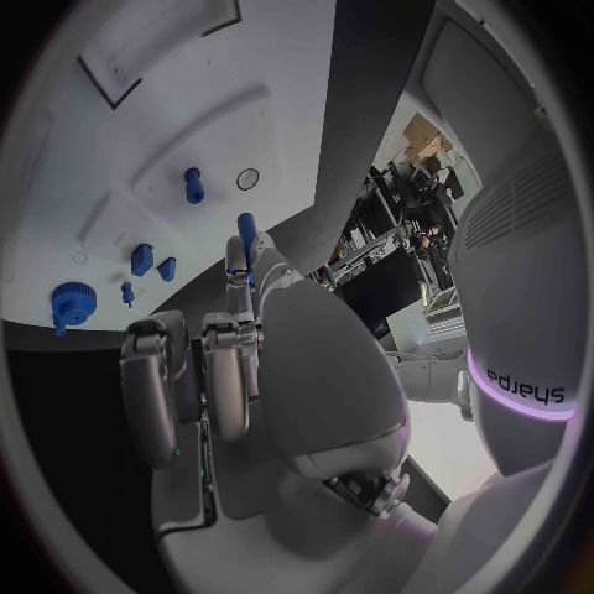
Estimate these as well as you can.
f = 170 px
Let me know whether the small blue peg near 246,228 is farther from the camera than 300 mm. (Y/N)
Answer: N.
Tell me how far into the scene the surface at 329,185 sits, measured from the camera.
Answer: 227 mm.
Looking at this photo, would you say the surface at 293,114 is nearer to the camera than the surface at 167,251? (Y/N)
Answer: Y.
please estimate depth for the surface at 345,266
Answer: 1176 mm.
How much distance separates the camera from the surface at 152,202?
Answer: 96 mm.
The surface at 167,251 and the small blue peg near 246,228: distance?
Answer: 100 mm.
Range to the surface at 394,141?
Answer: 1339 mm.
